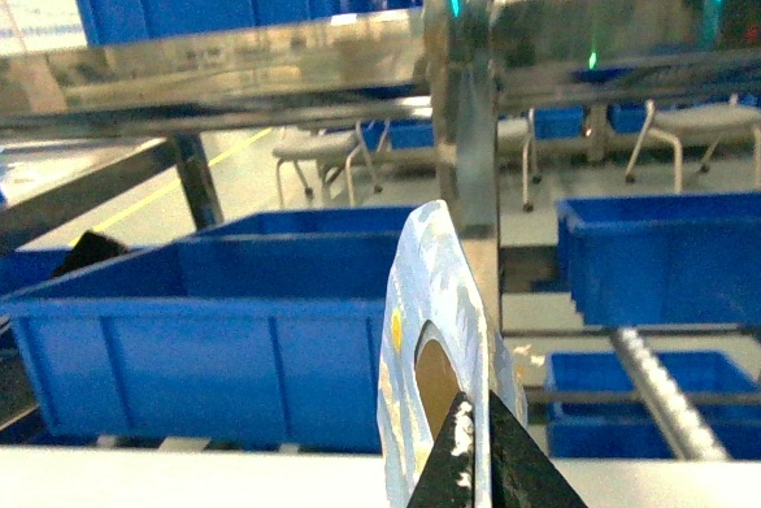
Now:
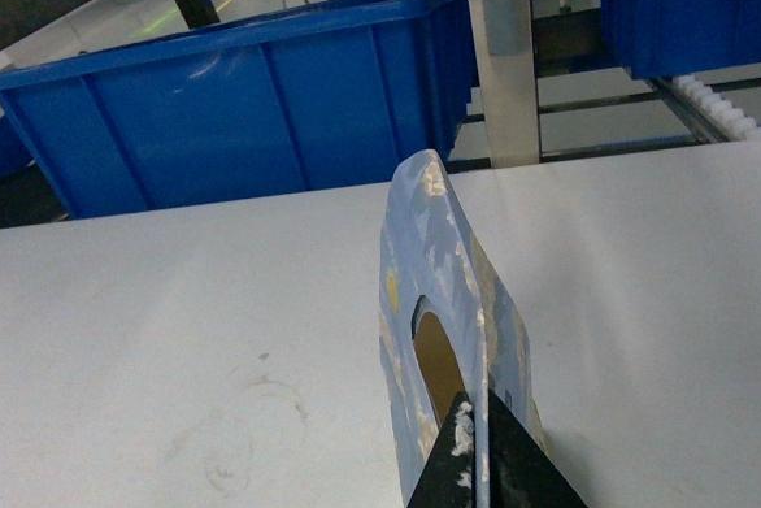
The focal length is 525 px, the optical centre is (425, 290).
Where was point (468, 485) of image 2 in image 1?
on the gripper
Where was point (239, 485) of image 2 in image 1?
out of view
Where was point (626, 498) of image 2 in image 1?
out of view
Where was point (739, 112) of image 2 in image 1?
[672, 380]
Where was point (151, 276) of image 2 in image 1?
out of view
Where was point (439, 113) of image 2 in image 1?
hidden
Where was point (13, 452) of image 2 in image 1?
out of view
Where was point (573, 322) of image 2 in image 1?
out of view
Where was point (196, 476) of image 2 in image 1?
out of view
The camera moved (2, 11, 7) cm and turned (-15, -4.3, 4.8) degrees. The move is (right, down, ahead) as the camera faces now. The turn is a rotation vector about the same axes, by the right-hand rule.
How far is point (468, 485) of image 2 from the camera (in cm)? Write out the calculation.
In image 1: it moves with the camera, so can't triangulate
Estimated depth ≈ 7.2 cm
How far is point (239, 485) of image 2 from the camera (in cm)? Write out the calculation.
In image 1: out of view, so can't triangulate
Estimated depth ≈ 26.3 cm
